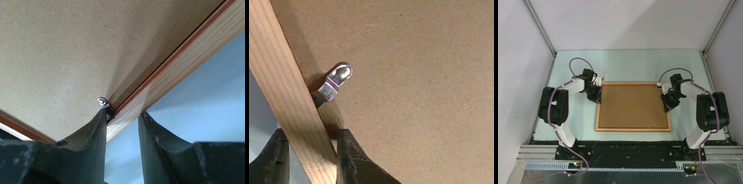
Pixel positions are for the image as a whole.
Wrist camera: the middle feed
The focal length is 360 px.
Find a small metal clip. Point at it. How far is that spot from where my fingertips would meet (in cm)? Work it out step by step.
Where the fingertips would meet: at (316, 138), depth: about 14.9 cm
Small metal clip: at (335, 79), depth: about 13.9 cm
Forward = object depth - fingertip depth = 13.9 - 14.9 = -1.0 cm
Right of the fingertips: about 0.8 cm
Down from the fingertips: about -2.4 cm
Distance = sqrt(forward^2 + right^2 + down^2) = sqrt((-1.0)^2 + 0.8^2 + (-2.4)^2) = 2.7 cm
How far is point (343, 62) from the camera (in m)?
0.137
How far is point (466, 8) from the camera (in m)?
0.140
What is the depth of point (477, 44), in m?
0.152
